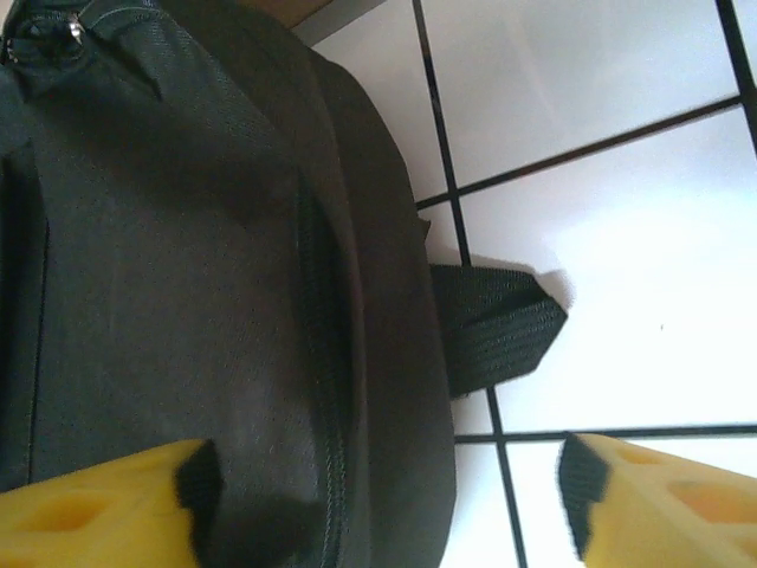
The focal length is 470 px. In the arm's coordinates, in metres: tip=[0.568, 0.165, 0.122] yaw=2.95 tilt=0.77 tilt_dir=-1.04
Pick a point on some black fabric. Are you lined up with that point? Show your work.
Black fabric: pixel (500, 322)
Spot straight below the gripper: (531, 396)
Gap right in the image ≈ -0.009 m
Gap up in the image ≈ 0.029 m
Image right, in the arm's axes = (cos(yaw), sin(yaw)) = (cos(2.95), sin(2.95)) = (-0.982, 0.190)
Image up, in the arm's axes = (-sin(yaw), cos(yaw)) = (-0.190, -0.982)
Move = gap right × image right + gap up × image up = -0.009 × (-0.982, 0.190) + 0.029 × (-0.190, -0.982) = (0.003, -0.030) m
Goal = tip + move = (0.568, 0.165) + (0.003, -0.030) = (0.571, 0.135) m
Distance to move = √(0.003² + (-0.030)²) = 0.030 m
Lined up (within 0.02 m)? 0.030 ≥ 0.02, so no
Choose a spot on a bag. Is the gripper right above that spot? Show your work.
Bag: pixel (217, 275)
Spot straight below the gripper: (531, 396)
Gap right in the image ≈ -0.052 m
Gap up in the image ≈ 0.042 m
Image right, in the arm's axes = (cos(yaw), sin(yaw)) = (cos(2.95), sin(2.95)) = (-0.982, 0.190)
Image up, in the arm's axes = (-sin(yaw), cos(yaw)) = (-0.190, -0.982)
Move = gap right × image right + gap up × image up = -0.052 × (-0.982, 0.190) + 0.042 × (-0.190, -0.982) = (0.043, -0.051) m
Goal = tip + move = (0.568, 0.165) + (0.043, -0.051) = (0.611, 0.114) m
Distance to move = √(0.043² + (-0.051)²) = 0.067 m
Lined up (within 0.02 m)? 0.067 ≥ 0.02, so no
